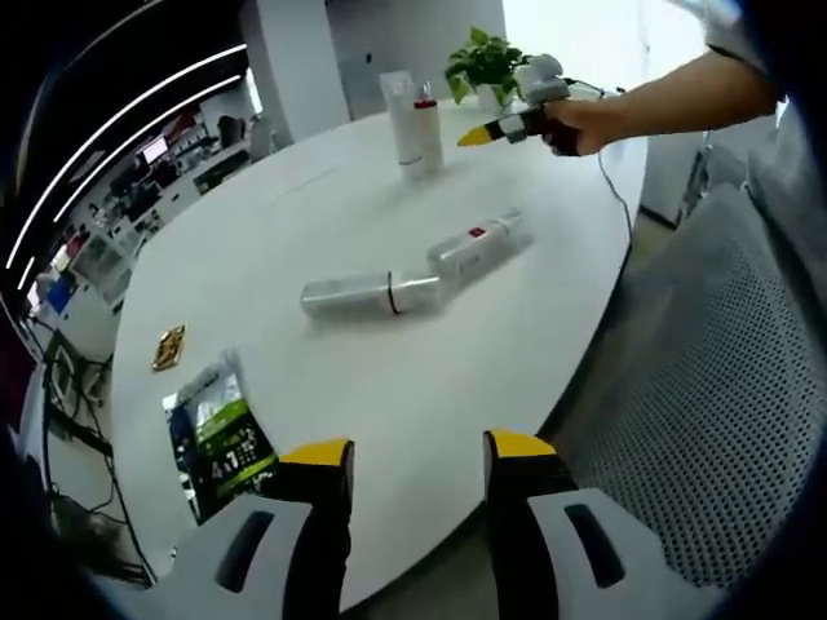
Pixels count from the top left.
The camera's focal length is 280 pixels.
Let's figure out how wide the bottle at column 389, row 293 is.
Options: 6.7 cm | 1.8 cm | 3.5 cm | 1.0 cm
3.5 cm
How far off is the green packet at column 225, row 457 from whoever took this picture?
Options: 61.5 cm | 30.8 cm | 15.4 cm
15.4 cm
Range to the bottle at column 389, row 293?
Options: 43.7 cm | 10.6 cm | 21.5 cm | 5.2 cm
21.5 cm
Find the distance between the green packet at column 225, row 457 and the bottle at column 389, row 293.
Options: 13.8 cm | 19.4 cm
19.4 cm
